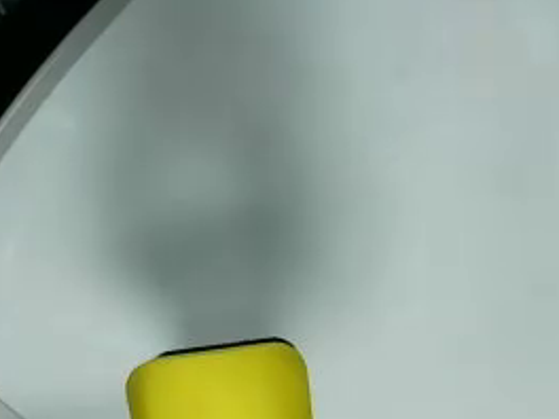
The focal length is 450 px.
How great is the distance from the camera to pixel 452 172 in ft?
0.729

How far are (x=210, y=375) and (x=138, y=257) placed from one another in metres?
0.111

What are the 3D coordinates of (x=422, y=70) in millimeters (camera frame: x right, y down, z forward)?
(79, -78, 230)

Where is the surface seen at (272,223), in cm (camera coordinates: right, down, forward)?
(-0.3, 0.6, 20.7)

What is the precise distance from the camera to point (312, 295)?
0.204 metres

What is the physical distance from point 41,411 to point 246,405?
145 mm

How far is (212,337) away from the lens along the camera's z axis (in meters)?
0.195

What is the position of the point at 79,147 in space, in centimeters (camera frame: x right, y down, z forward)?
(-9.6, -3.3, 20.2)

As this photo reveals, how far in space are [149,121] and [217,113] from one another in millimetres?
33

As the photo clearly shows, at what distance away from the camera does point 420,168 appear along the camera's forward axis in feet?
0.722

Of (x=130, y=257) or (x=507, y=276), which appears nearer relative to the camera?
(x=130, y=257)

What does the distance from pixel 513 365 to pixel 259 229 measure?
0.157 metres

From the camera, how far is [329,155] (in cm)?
21.5

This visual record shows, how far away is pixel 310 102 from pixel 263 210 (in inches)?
2.35

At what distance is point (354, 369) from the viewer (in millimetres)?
200

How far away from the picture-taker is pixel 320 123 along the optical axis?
21.7cm

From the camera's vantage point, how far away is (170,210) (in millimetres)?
202

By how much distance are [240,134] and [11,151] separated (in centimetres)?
11.7

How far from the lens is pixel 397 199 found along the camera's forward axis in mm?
216
